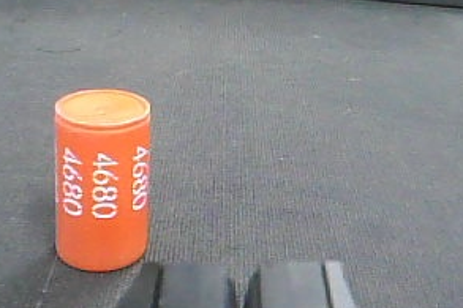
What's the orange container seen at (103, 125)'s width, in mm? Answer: 44 mm
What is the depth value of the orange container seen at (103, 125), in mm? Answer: 364 mm
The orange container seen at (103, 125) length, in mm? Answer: 89 mm
